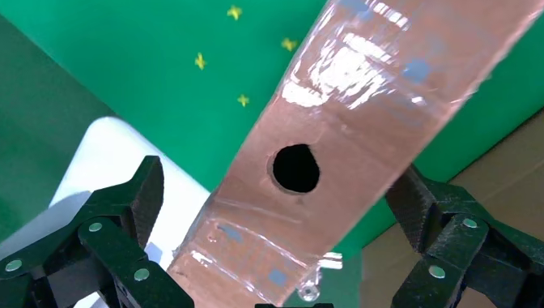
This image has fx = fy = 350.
Estimate the true distance between the spot at pixel (126, 92) and the spot at pixel (221, 139). Measure in millimetres. Leave out the unit. 129
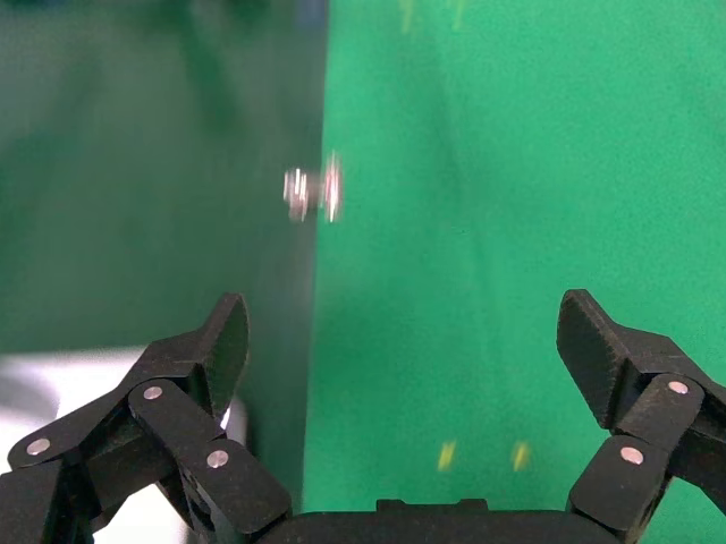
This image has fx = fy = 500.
Estimate the true distance between the spot at pixel (356, 124) and the spot at pixel (449, 464). Measure in millimetres. Leave out the unit. 389
